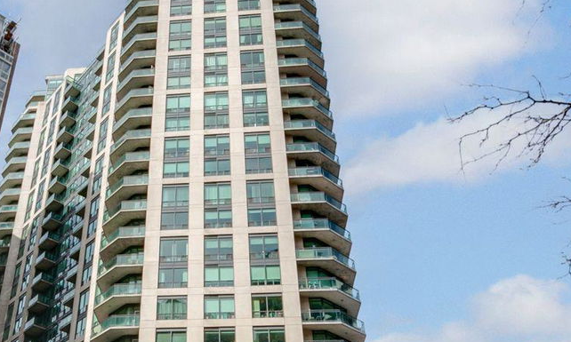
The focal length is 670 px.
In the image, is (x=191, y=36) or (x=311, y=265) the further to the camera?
(x=191, y=36)

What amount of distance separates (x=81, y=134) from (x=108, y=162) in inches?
562

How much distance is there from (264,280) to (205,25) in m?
26.4

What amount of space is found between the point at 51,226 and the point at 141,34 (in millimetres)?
21359

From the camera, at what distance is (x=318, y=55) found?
211 feet

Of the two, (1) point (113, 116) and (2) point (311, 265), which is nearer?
(2) point (311, 265)

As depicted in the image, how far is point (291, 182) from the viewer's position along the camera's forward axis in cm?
5378

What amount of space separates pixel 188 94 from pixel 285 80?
865 centimetres

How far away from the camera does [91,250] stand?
57150 millimetres

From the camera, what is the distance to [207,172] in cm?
5300

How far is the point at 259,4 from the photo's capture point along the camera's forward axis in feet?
207

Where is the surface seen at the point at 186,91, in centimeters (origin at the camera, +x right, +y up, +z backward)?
(-868, 686, -5776)

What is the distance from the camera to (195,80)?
58506mm

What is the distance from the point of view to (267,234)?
49487 mm

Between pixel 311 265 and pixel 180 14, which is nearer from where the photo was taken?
pixel 311 265

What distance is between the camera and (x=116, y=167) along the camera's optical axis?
2188 inches

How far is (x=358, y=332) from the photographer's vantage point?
48.0 metres

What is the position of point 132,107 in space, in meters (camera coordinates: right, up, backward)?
(-13.97, 5.79, -60.24)

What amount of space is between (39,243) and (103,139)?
12.8 meters

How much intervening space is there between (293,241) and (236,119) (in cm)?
1216

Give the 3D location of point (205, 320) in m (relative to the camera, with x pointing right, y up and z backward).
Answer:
(-5.61, -10.29, -45.59)
